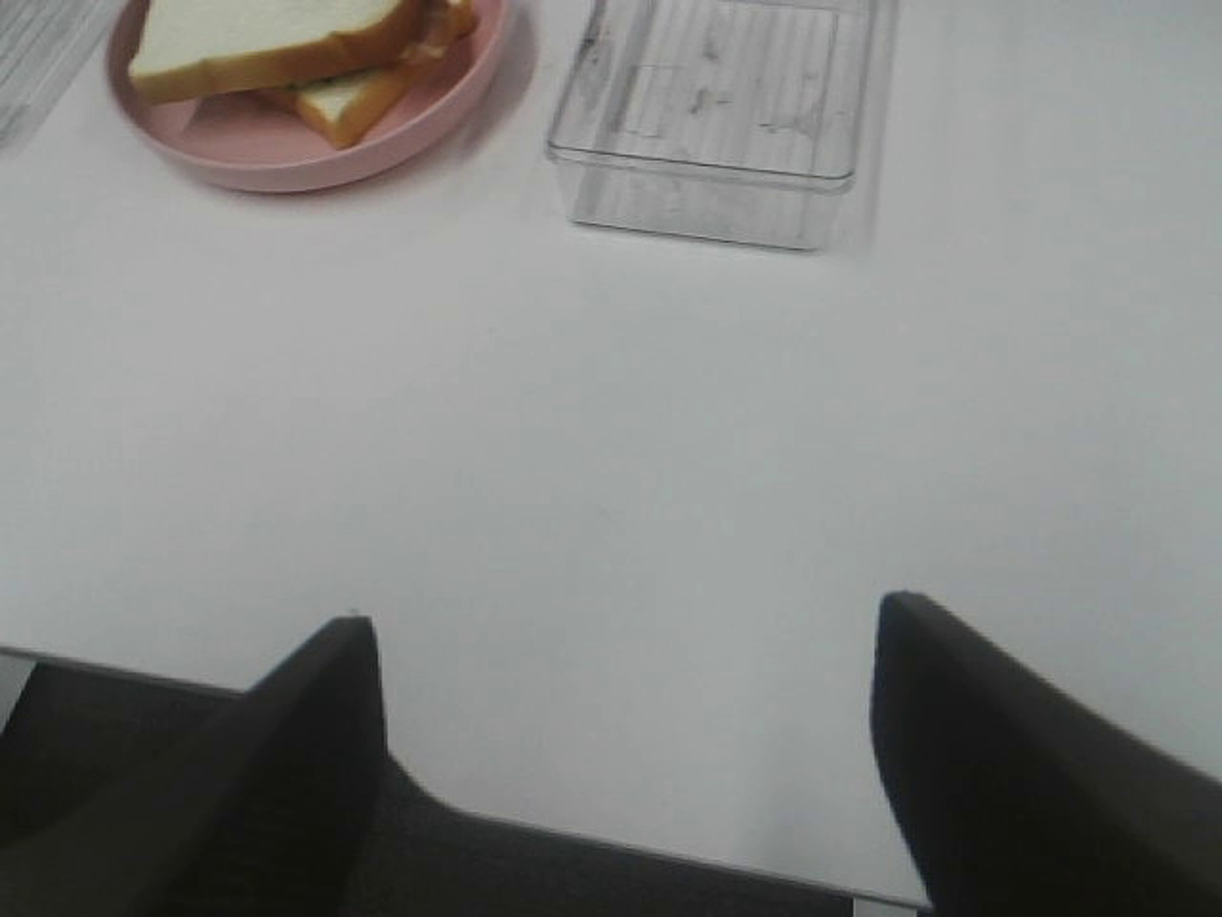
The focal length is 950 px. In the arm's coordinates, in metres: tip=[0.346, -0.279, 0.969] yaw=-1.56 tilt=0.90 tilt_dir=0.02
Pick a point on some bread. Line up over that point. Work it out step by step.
Bread: pixel (201, 46)
Where the gripper would land: (601, 872)
Error right in the picture ≈ -0.184 m
Error up in the picture ≈ 0.345 m
Picture right, in the arm's axes = (cos(yaw), sin(yaw)) = (cos(-1.56), sin(-1.56)) = (0.011, -1.000)
Picture up, in the arm's axes = (-sin(yaw), cos(yaw)) = (1.000, 0.011)
Move = error right × picture right + error up × picture up = -0.184 × (0.011, -1.000) + 0.345 × (1.000, 0.011) = (0.343, 0.188) m
New position = tip + move = (0.346, -0.279) + (0.343, 0.188) = (0.689, -0.091) m
Distance to move = √(0.343² + 0.188²) = 0.391 m
Lined up already (within 0.02 m)? 0.391 ≥ 0.02, so no
